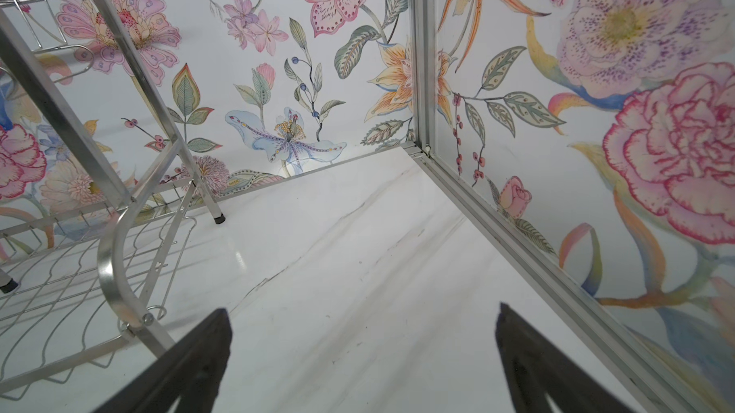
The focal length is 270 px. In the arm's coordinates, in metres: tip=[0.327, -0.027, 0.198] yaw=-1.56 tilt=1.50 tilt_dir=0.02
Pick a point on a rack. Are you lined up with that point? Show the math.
Rack: pixel (109, 270)
Spot straight below the gripper: below the image
Gap right in the image ≈ -0.212 m
Gap up in the image ≈ 0.095 m
Image right, in the arm's axes = (cos(yaw), sin(yaw)) = (cos(-1.56), sin(-1.56)) = (0.011, -1.000)
Image up, in the arm's axes = (-sin(yaw), cos(yaw)) = (1.000, 0.011)
Move = gap right * image right + gap up * image up = -0.212 * (0.011, -1.000) + 0.095 * (1.000, 0.011) = (0.093, 0.213) m
New position = tip + move = (0.327, -0.027) + (0.093, 0.213) = (0.420, 0.186) m
Length of the move = sqrt(0.093^2 + 0.213^2) = 0.232 m
Lined up (within 0.02 m)? 0.232 >= 0.02, so no
